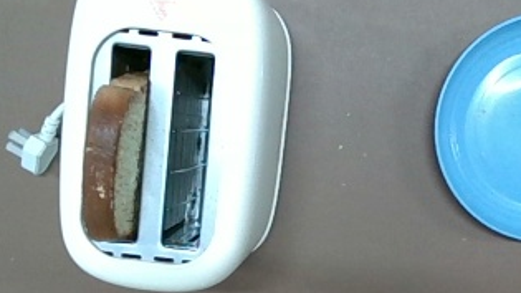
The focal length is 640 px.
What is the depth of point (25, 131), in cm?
56.7
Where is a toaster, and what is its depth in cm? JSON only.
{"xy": [181, 20], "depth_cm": 40.0}
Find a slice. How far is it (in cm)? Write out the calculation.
Position in the image: (111, 149)
Endpoints: (106, 240), (120, 77)
Span in pixels = √((120 - 106)² + (240 - 77)²) = 164 px
Actual span ≈ 10.1 cm
Depth = focal length × actual span / span in pixels = 640 × 10.1 / 164 = 39.4 cm
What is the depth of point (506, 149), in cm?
56.7
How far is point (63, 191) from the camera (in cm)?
41.6
